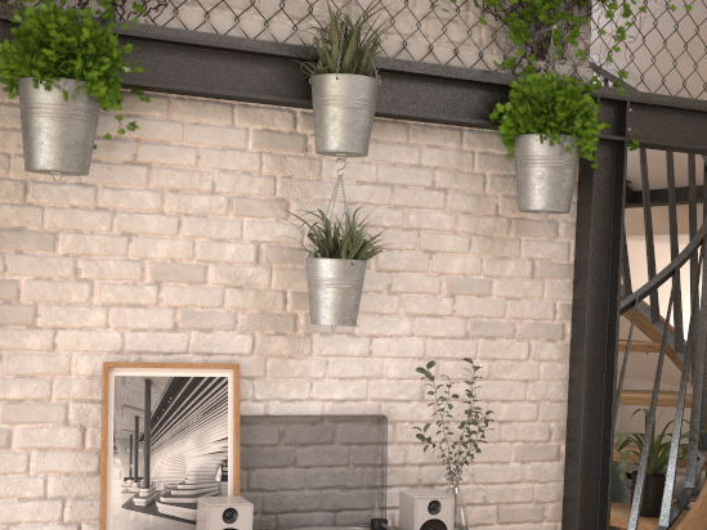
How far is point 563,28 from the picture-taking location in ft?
13.0

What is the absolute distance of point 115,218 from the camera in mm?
3429

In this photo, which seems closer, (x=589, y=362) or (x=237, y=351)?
(x=237, y=351)

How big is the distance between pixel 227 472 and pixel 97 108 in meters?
1.15

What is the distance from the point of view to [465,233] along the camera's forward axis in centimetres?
387

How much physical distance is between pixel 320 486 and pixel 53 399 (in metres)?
0.88

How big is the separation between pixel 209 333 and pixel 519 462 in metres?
1.20

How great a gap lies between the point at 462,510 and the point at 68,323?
4.50ft

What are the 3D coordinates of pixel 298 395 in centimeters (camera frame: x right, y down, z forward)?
(-18, 42, 364)

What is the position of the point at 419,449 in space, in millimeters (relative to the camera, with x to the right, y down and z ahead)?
(220, 618, 3805)

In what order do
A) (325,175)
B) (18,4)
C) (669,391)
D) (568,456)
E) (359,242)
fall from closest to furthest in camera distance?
(18,4) → (359,242) → (325,175) → (568,456) → (669,391)

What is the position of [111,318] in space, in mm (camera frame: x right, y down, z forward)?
(-719, 159, 3424)

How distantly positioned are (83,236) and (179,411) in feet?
1.95

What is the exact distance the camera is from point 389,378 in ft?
12.4

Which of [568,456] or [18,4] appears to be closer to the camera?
[18,4]

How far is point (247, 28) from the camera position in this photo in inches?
140

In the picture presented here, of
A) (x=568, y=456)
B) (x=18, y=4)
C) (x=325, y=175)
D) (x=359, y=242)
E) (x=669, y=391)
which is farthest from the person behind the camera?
(x=669, y=391)

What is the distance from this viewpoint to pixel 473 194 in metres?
3.88

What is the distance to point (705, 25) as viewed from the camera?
5267 millimetres

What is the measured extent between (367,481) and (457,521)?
1.04 ft

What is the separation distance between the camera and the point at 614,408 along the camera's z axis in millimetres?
3981

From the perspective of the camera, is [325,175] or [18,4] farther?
[325,175]

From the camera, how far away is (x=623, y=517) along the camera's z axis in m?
4.67
